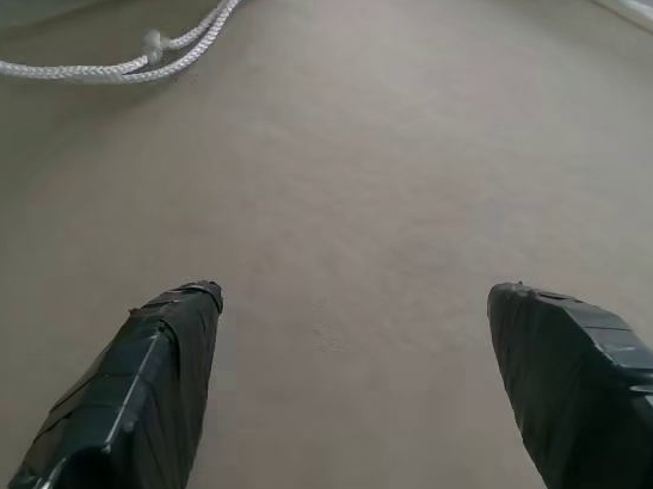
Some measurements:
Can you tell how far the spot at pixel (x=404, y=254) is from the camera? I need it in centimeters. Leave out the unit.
16.9

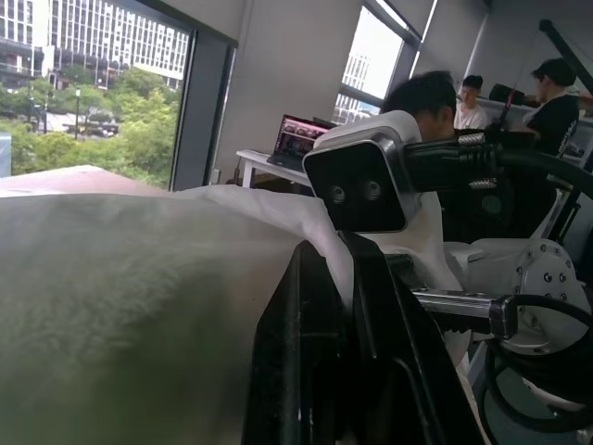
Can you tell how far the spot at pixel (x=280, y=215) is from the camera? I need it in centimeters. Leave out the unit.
11.9

